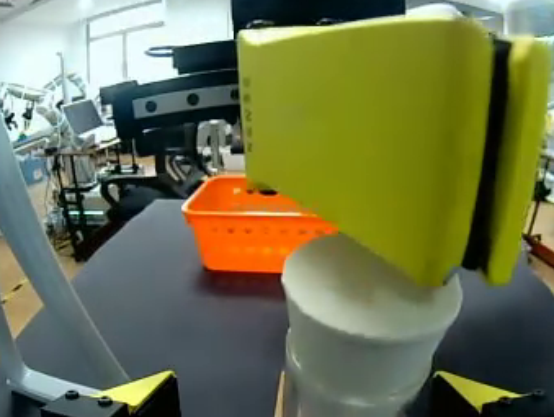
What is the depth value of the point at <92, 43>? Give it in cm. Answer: 506.1
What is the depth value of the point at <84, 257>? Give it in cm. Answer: 200.7
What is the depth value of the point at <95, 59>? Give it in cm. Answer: 518.1
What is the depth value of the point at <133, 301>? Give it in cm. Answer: 38.7
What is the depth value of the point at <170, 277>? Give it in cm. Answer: 43.9
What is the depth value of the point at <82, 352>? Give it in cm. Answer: 19.1
